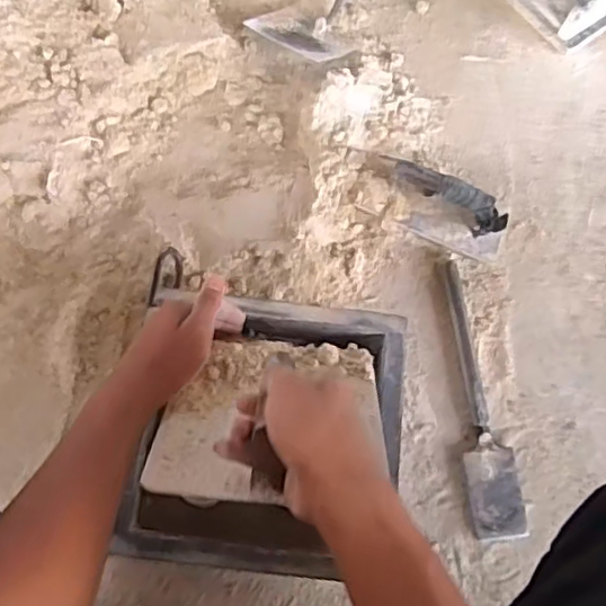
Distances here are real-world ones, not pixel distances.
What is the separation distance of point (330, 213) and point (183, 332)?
314mm

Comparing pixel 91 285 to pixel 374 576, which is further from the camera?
pixel 91 285

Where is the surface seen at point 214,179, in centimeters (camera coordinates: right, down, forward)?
(-10.5, -14.5, 80.5)

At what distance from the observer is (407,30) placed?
0.880 m

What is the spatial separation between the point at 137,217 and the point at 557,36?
22.29 inches

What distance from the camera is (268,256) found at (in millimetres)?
755

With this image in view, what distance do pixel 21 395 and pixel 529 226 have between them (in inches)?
23.76

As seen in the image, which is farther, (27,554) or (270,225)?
(270,225)

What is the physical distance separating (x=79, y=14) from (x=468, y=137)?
19.50 inches

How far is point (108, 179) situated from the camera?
2.567 ft

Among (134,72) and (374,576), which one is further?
(134,72)

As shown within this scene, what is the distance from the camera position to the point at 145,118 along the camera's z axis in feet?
2.662

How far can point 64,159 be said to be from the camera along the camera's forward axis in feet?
2.485

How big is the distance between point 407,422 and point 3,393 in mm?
428

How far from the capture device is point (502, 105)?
2.835ft

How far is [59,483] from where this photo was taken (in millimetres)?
414

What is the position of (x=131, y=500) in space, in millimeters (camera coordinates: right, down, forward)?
(-145, 167, 571)

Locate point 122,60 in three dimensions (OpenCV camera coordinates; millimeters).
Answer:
(-214, -286, 801)

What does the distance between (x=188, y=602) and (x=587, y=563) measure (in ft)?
1.345

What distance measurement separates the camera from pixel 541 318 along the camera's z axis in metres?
0.789

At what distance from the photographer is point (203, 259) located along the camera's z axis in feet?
2.513

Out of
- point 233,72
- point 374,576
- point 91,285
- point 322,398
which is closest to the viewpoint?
point 374,576

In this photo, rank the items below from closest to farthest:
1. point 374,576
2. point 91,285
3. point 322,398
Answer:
point 374,576
point 322,398
point 91,285
